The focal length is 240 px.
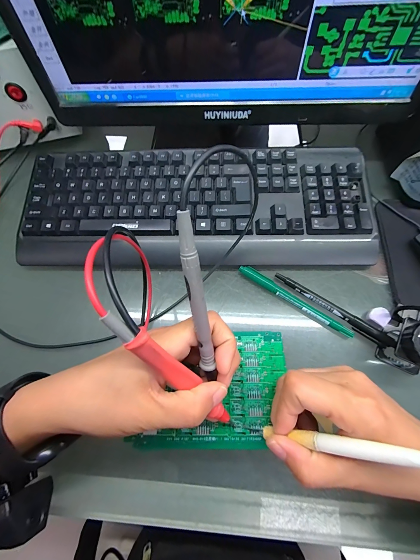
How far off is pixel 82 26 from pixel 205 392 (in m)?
0.354

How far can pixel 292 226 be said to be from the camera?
10.99 inches

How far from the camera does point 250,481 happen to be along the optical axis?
21.5 cm

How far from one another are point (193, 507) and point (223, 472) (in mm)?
40

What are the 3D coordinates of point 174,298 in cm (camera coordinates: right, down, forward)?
(-4.2, 2.2, 28.0)

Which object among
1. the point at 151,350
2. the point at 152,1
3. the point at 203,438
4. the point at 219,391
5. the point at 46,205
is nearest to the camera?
the point at 151,350

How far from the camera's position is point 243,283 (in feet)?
0.937

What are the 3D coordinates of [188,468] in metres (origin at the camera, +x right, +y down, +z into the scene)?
(-0.020, 0.177, 0.222)

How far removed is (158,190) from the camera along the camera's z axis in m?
0.296

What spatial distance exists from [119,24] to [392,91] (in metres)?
0.294

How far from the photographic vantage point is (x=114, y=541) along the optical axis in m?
0.361

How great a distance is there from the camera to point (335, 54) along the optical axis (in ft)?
0.779

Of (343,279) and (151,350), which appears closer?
(151,350)

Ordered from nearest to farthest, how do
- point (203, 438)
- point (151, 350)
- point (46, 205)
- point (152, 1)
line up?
point (151, 350)
point (203, 438)
point (152, 1)
point (46, 205)

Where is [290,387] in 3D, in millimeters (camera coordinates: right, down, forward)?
(53, 71, 154)

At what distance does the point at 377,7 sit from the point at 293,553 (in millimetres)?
646

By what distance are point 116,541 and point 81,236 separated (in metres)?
0.457

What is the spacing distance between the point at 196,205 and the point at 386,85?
0.794 ft

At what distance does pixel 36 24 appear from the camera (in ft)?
0.767

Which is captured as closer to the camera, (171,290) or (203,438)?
(203,438)

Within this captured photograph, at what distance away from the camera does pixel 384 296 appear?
27.5 cm

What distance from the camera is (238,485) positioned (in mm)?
214

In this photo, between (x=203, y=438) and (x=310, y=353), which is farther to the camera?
(x=310, y=353)
